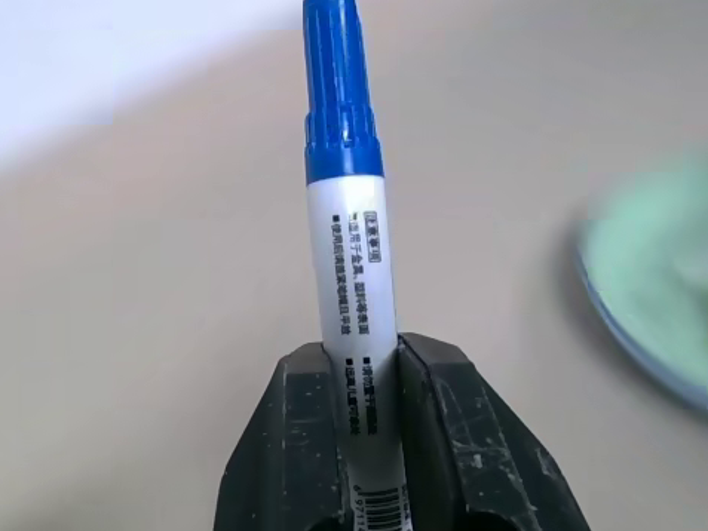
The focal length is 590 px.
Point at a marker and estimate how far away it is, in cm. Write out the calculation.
Pixel: (343, 153)
Opposite edges: (321, 321), (394, 314)
Apparent span = sqrt((394 - 321)^2 + (321 - 314)^2) = 73 px
Physical span ≈ 1.1 cm
Distance = focal length * physical span / apparent span = 590 * 1.1 / 73 = 8.9 cm
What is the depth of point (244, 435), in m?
0.07
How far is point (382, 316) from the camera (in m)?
0.09
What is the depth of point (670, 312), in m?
0.26
